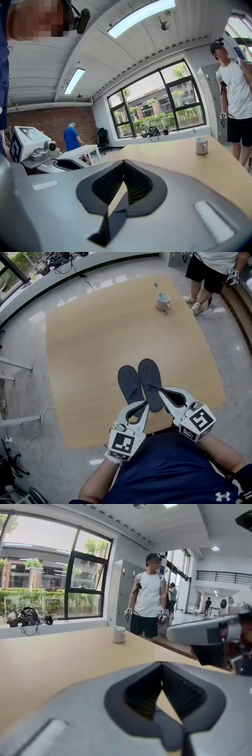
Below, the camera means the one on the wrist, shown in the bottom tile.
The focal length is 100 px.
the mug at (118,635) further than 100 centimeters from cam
No.
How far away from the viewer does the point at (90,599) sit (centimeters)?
258.5 centimeters.
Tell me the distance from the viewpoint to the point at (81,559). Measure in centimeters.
201.6 centimeters.
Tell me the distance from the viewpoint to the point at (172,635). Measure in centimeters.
10.9 centimeters.
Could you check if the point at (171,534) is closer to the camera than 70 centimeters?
No.
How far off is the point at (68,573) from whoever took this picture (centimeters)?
195.9 centimeters.
